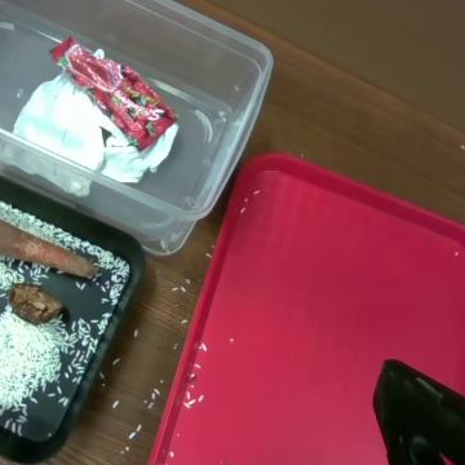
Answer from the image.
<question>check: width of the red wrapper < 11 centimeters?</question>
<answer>Yes</answer>
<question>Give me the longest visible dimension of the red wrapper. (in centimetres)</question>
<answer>Approximately 13.5 centimeters.</answer>
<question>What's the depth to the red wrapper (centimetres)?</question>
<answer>Somewhere near 41.2 centimeters.</answer>
